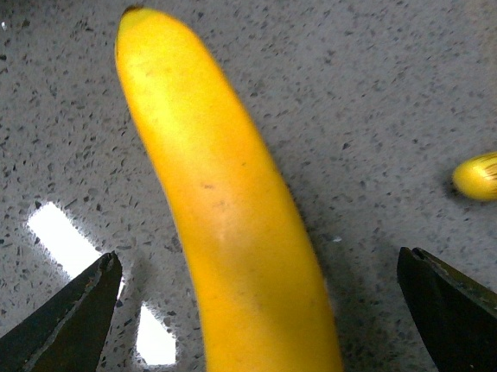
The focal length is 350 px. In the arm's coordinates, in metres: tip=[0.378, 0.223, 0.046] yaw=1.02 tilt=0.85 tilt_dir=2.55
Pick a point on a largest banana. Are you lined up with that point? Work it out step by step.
Largest banana: pixel (265, 313)
Where the gripper would land if lowered straight down: (247, 259)
Error right in the image: about 0.002 m
Error up in the image: about -0.015 m
Image right, in the arm's axes = (cos(yaw), sin(yaw)) = (cos(1.02), sin(1.02)) = (0.523, 0.852)
Image up, in the arm's axes = (-sin(yaw), cos(yaw)) = (-0.852, 0.523)
Move = error right * image right + error up * image up = 0.002 * (0.523, 0.852) + (-0.015) * (-0.852, 0.523) = (0.014, -0.006) m
New position = tip + move = (0.378, 0.223) + (0.014, -0.006) = (0.392, 0.217) m
Length of the move = sqrt(0.014^2 + (-0.006)^2) = 0.015 m
Lined up (within 0.02 m)? 0.015 < 0.02, so yes
